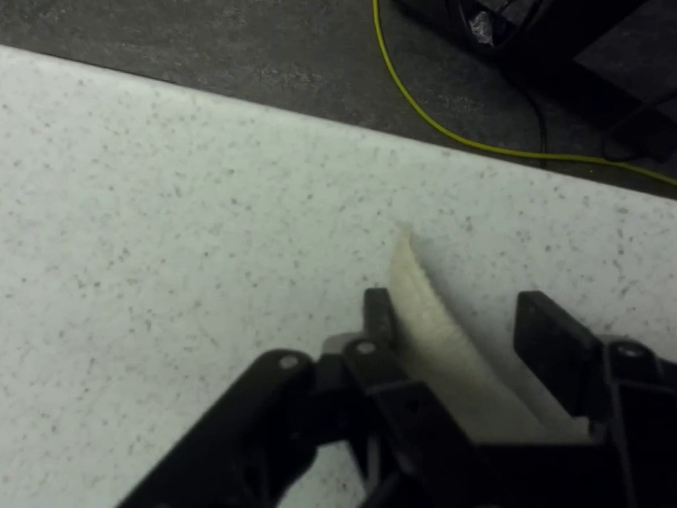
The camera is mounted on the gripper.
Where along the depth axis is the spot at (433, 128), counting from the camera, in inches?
Approx. 39.5 in.

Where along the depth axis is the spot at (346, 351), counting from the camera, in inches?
Approx. 4.9 in.

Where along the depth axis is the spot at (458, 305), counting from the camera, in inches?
Approx. 6.5 in.

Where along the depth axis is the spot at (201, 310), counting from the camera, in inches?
Approx. 6.9 in.

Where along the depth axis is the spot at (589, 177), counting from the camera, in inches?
Approx. 39.1 in.

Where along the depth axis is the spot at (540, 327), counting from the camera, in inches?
Approx. 5.8 in.

